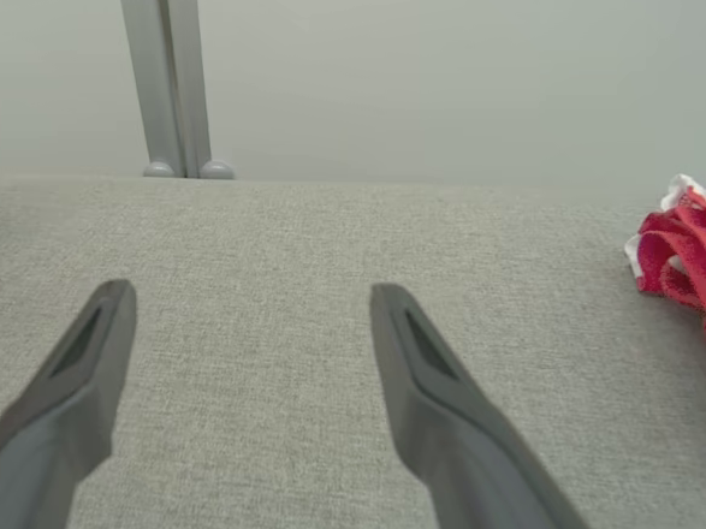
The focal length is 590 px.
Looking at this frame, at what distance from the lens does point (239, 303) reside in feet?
0.867

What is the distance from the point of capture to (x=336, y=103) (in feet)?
2.148

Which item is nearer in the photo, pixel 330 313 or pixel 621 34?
pixel 330 313

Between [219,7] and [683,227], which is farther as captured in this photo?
[219,7]

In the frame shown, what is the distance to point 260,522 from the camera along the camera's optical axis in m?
0.182

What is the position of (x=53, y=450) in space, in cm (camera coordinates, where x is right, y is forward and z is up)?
(-3.7, 6.9, -2.4)

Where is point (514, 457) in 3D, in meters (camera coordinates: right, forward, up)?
(0.019, 0.077, -0.023)

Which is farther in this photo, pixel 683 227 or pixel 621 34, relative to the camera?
pixel 621 34

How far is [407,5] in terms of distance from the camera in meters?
0.596

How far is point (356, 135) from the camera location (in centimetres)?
67.7

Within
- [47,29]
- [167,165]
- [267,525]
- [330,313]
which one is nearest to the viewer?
[267,525]

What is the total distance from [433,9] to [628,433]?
0.485 meters

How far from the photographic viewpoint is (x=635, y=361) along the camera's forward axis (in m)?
0.258

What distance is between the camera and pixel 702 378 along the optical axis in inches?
9.99

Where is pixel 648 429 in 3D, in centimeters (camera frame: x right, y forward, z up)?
(10.0, 22.9, -5.7)

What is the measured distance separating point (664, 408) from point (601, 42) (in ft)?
1.599

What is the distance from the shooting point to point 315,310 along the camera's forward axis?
0.867ft

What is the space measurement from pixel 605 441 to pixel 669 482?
21 mm

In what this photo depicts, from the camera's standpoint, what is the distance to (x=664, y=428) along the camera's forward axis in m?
0.230

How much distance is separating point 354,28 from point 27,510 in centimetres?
60.9

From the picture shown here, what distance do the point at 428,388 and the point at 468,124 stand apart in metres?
0.621

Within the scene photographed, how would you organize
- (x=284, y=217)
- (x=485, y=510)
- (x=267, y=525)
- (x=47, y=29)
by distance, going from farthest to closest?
(x=47, y=29) > (x=284, y=217) > (x=267, y=525) > (x=485, y=510)

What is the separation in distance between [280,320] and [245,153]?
46.6cm
